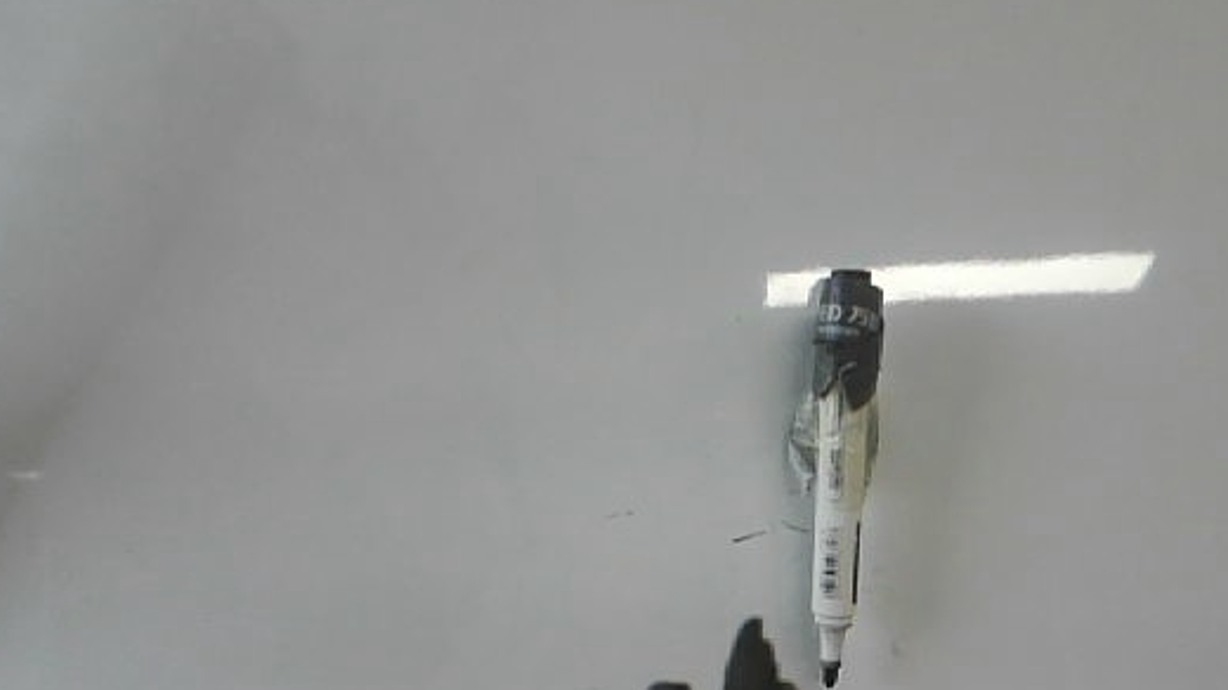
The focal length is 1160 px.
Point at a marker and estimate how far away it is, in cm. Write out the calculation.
Pixel: (848, 317)
Endpoints: (834, 684), (851, 271)
Size in the image = √((851 - 834)² + (684 - 271)²) = 413 px
Actual size ≈ 13.8 cm
Distance = focal length · actual size / size in the image = 1160 · 13.8 / 413 = 38.8 cm
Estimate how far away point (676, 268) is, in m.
0.383
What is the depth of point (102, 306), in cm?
38.1
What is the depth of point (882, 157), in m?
0.380
